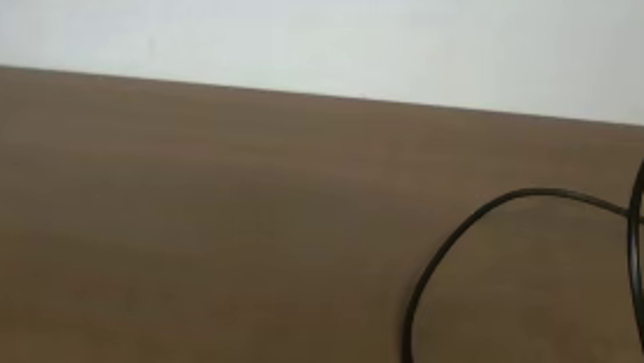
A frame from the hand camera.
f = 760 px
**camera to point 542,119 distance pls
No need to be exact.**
I'd estimate 0.60 m.

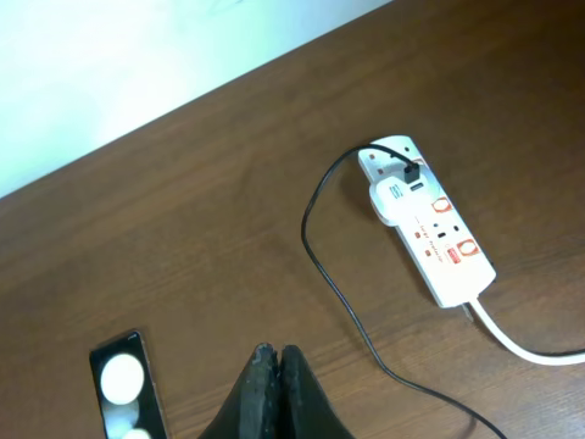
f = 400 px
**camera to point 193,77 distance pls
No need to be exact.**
I'd estimate 0.55 m.

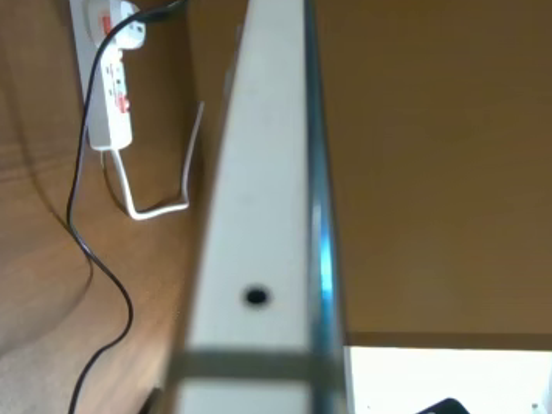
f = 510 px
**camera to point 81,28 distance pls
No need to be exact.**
I'd estimate 0.51 m.

